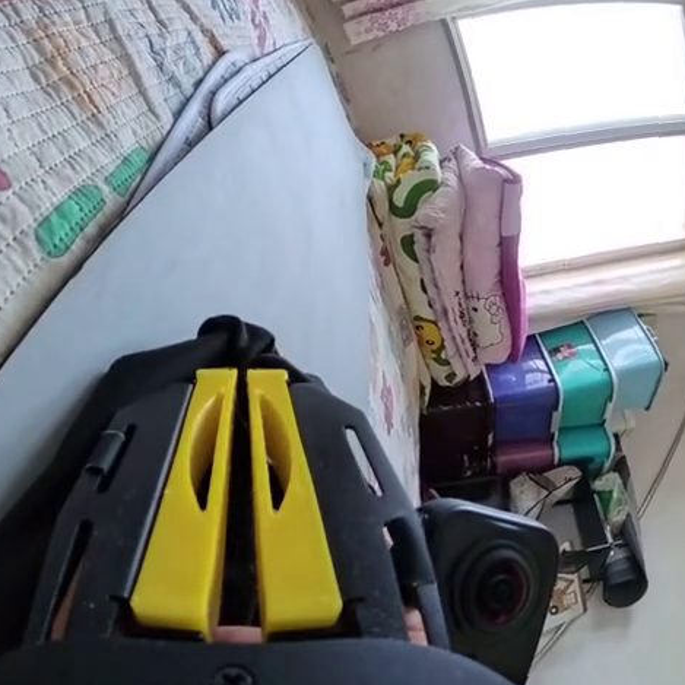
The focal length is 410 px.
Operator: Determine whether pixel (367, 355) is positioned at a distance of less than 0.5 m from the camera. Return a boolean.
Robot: False
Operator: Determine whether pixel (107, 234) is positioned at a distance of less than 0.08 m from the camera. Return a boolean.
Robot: False
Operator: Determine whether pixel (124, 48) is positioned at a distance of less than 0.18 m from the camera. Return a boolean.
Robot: False
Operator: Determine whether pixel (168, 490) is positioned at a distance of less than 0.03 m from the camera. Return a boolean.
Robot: False
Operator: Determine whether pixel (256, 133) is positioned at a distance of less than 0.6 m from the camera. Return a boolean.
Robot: True
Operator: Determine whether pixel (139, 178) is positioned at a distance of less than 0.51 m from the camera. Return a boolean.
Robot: True
